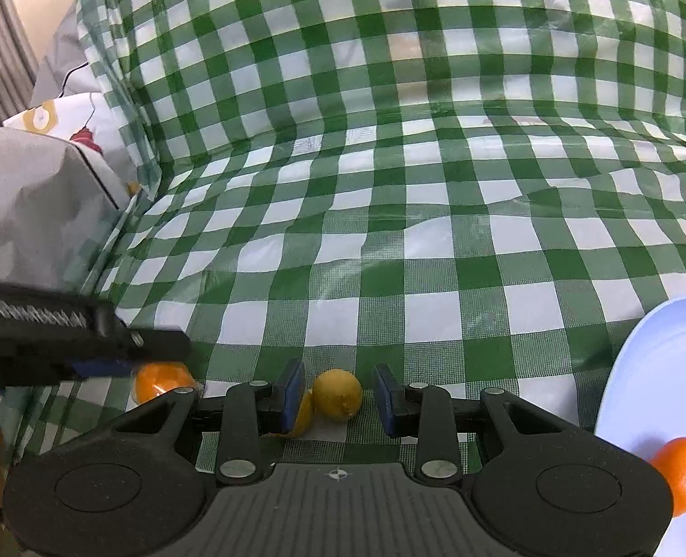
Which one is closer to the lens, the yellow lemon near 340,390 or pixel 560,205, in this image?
That's the yellow lemon near 340,390.
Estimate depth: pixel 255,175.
About 13.1 in from the camera.
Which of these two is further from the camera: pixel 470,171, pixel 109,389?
It would be pixel 470,171.
